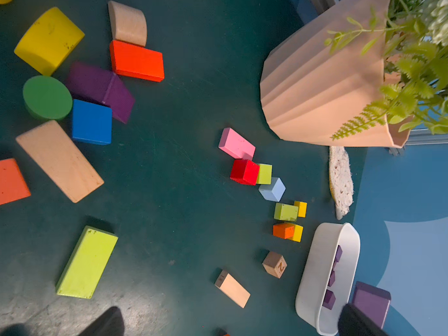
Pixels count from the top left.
<question>Give me the side offset to the red cube, measured from the fingertips. Report lengths in cm. Leave out the unit. Positive means right.</question>
<answer>2.1</answer>
<question>Is the plain wooden block seen at (45, 142) leftwards compared to the claw?</question>
<answer>yes</answer>
<question>How far must the end effector move forward until its tips are level with the plain wooden block seen at (45, 142) in cm? Leave out the unit.</question>
<answer>10.3</answer>
<question>how far forward must the claw go to be level with the red cube
Report lengths in cm. Leave out the unit.</question>
<answer>22.6</answer>
